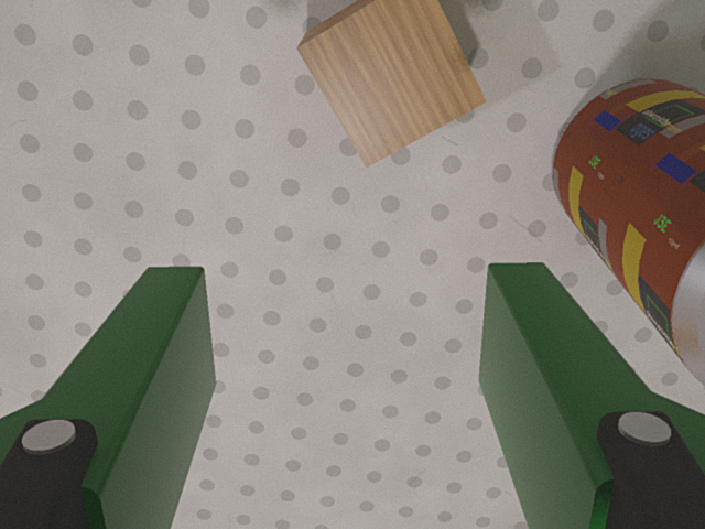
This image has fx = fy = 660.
The nearer to the camera, of the block at (x=390, y=73) and pixel (x=510, y=77), is the block at (x=390, y=73).
From the block at (x=390, y=73) to pixel (x=604, y=254) it is 9.1cm.
From the viewpoint of this photo, pixel (x=604, y=254) is 21.7cm away.
Pixel (x=132, y=233) is at a depth of 28.5cm.
Between pixel (x=689, y=126) and pixel (x=228, y=498), the more distant from the lens is pixel (x=228, y=498).
